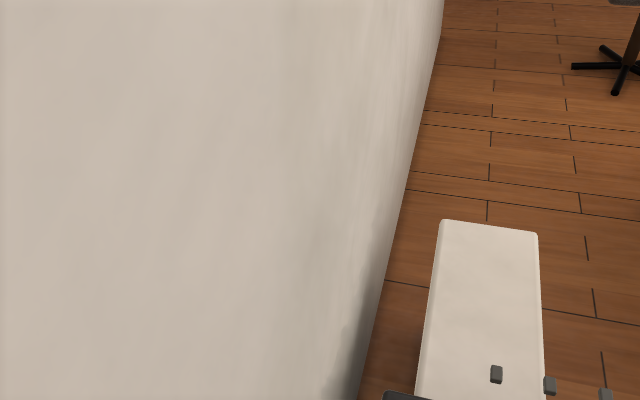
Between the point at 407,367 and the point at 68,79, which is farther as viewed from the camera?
the point at 407,367

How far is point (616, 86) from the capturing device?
2698 millimetres

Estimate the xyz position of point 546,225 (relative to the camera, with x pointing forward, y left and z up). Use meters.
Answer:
(2.038, -0.906, -0.102)

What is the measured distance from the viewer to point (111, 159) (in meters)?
0.25

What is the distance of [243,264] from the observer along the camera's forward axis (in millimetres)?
450

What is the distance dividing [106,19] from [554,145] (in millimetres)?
2506

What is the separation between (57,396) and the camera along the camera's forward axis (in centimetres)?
23.9

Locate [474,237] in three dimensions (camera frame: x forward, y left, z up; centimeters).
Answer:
(130.8, -39.7, -9.6)

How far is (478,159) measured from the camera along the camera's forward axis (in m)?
2.37

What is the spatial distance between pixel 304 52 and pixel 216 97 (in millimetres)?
207

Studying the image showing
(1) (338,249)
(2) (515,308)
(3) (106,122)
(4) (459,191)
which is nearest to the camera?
(3) (106,122)

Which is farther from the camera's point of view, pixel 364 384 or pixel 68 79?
pixel 364 384

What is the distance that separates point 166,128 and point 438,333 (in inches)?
37.03

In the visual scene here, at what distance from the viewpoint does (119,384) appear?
288 millimetres

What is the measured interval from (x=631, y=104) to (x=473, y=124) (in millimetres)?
848

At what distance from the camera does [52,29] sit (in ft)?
0.67

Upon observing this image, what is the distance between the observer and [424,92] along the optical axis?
8.507ft

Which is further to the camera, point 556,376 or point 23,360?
point 556,376

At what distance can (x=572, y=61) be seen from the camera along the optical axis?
3.01 m

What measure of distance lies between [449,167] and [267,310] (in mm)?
1932

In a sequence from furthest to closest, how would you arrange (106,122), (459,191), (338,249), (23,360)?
1. (459,191)
2. (338,249)
3. (106,122)
4. (23,360)

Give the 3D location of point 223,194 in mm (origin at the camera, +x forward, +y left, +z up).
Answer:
(387, 73, 4)

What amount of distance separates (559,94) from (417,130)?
2.904 feet
